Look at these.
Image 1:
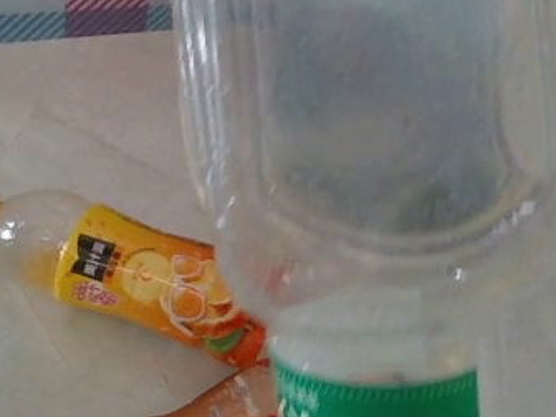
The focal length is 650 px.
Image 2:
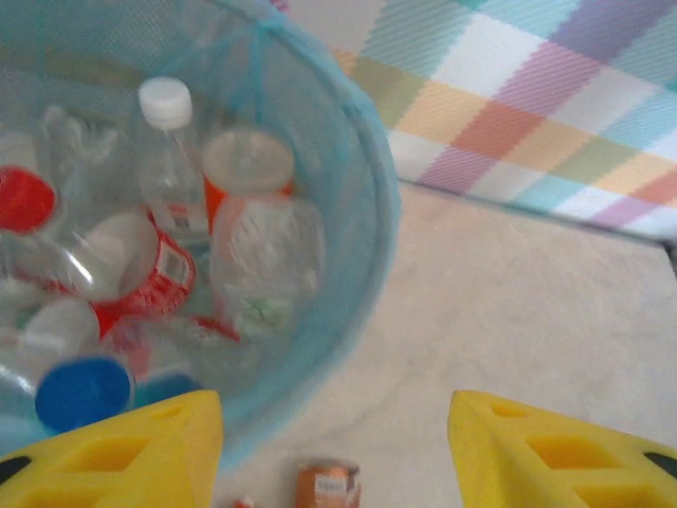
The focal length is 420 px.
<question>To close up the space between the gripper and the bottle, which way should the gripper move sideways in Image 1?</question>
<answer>left</answer>
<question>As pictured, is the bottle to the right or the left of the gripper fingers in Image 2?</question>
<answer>left</answer>
